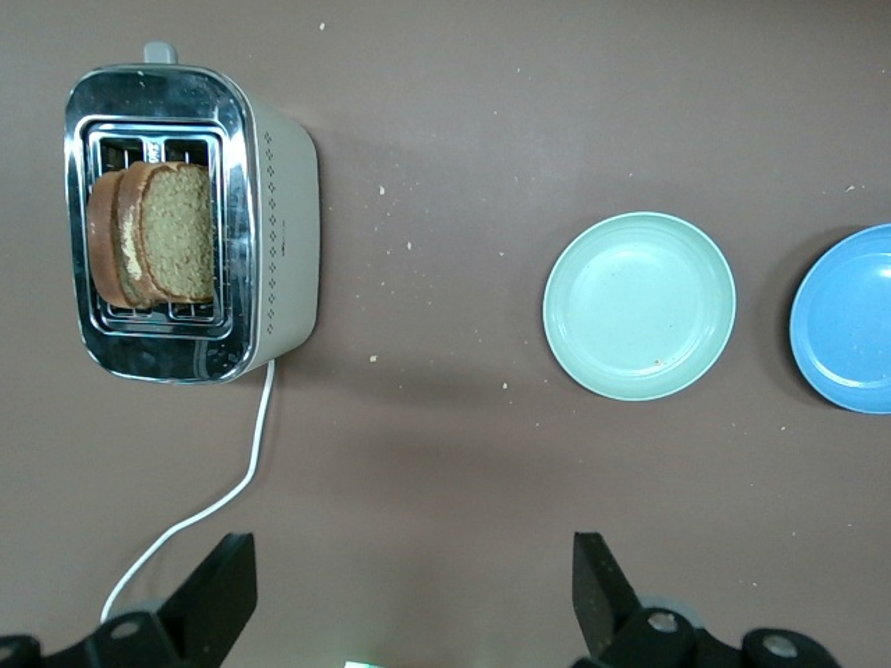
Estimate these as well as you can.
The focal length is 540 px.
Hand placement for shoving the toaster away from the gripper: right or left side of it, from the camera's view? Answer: Right.
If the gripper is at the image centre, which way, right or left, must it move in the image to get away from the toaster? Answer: Right.
